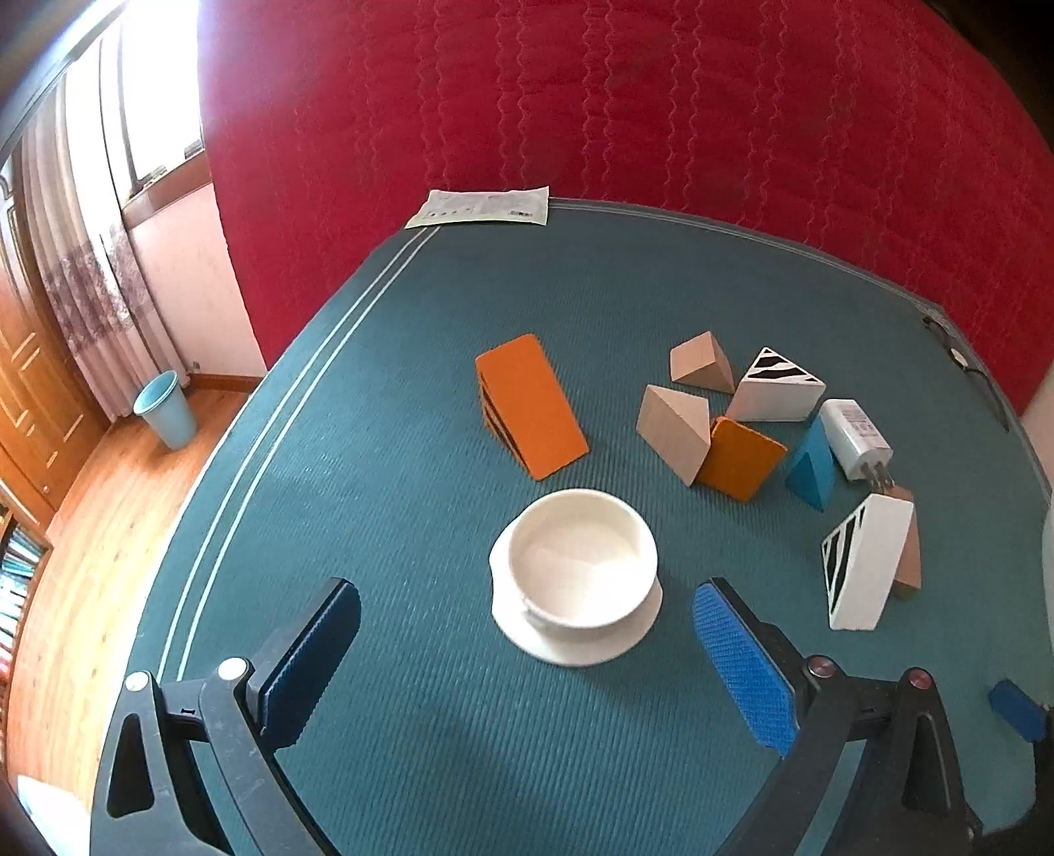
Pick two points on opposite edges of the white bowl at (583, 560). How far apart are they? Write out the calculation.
True size ≈ 4.9 cm
Edge pixels: (508, 559), (656, 559)
Apparent size = 656 - 508 = 148 px
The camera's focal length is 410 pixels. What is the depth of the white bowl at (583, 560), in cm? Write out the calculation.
Depth = focal length × true size / apparent size = 410 × 4.9 / 148 = 13.6 cm
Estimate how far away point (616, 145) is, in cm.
36.1
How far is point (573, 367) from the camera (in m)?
0.22
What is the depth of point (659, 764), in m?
0.10
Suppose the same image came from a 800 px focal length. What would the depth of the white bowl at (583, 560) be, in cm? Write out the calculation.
Depth = focal length × true size / apparent size = 800 × 4.9 / 148 = 26.5 cm
